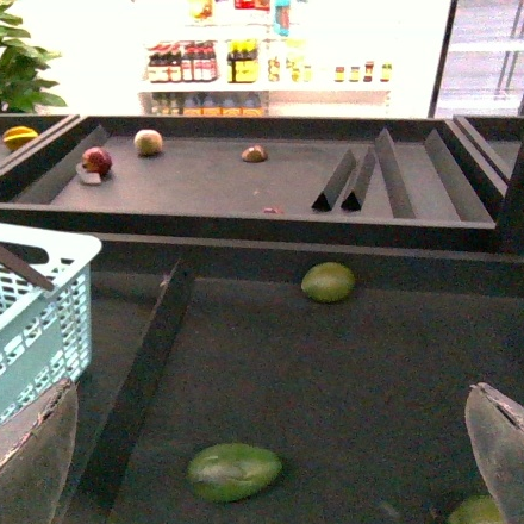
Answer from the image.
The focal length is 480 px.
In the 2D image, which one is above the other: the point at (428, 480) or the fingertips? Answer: The fingertips
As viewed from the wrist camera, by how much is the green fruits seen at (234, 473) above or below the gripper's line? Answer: Down by 34.5 cm
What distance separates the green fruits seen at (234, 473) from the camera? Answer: 49.8 cm
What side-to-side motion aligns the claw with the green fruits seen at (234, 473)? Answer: Left by 0.8 cm
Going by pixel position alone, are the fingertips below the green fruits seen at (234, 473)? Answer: No
